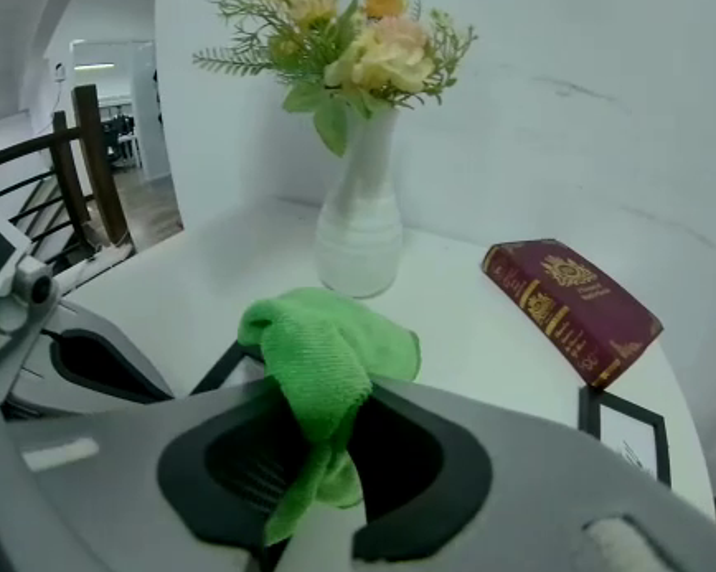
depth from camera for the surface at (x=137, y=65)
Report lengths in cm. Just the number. 231.2
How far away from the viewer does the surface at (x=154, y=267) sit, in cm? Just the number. 29.4
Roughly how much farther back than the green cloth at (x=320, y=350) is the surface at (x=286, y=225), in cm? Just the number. 35.0
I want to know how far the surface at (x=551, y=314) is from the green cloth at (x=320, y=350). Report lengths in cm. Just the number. 28.5
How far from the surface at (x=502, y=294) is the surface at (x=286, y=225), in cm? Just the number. 36.5
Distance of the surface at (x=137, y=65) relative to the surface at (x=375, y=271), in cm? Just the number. 573.4
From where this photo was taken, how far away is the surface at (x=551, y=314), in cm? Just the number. 24.9
